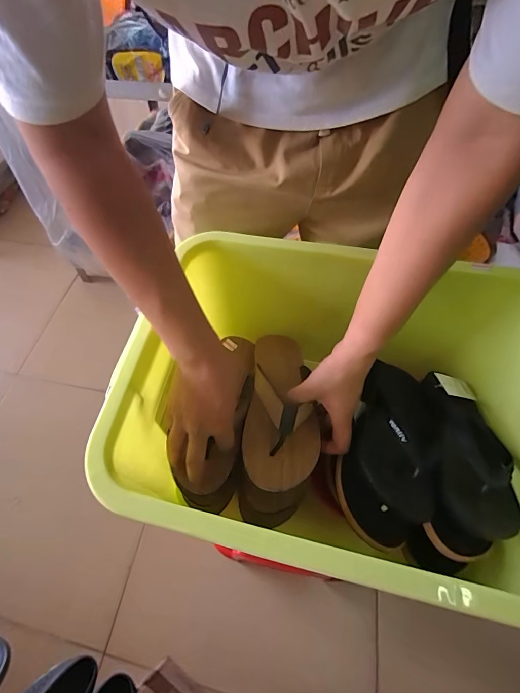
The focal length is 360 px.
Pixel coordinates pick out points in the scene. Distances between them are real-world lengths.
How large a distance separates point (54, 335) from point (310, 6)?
54.10 inches

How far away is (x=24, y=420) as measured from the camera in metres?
1.20

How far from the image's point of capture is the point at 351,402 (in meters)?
0.47

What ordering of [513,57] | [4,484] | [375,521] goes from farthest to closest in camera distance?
[4,484] → [375,521] → [513,57]

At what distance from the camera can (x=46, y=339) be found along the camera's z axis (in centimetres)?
129.7

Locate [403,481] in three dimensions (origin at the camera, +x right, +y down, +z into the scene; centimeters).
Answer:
(16.4, 15.6, 45.4)

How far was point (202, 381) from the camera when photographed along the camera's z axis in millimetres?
412

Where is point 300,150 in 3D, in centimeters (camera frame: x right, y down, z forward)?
(5.3, -26.8, 47.9)

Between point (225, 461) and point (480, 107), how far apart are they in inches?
17.95

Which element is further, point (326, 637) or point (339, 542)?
point (326, 637)

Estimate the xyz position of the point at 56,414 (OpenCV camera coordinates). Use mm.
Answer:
(-754, 244, 1275)

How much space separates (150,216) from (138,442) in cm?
26.0

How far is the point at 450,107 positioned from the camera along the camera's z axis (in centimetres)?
32.5

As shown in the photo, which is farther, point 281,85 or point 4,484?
point 4,484

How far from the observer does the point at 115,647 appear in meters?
0.87

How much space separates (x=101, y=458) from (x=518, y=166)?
1.481ft

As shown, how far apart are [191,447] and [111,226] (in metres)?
0.27

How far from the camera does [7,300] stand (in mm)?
1693

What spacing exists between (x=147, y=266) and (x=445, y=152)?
0.30 metres

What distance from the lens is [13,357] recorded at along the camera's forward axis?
166.8cm

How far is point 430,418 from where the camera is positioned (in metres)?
0.52

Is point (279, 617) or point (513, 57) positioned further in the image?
point (279, 617)

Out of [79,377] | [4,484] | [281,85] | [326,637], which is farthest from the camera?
[79,377]
